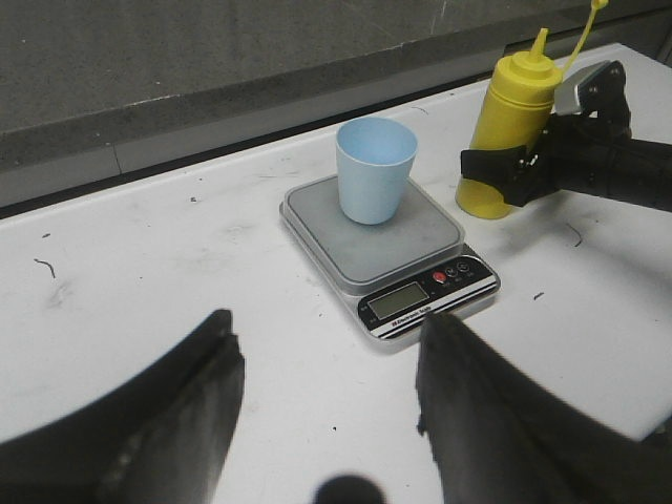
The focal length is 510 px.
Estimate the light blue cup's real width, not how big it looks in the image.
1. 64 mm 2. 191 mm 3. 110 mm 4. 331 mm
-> 1
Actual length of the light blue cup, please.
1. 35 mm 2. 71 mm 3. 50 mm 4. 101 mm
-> 4
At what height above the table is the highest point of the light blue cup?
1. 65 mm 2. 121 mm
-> 2
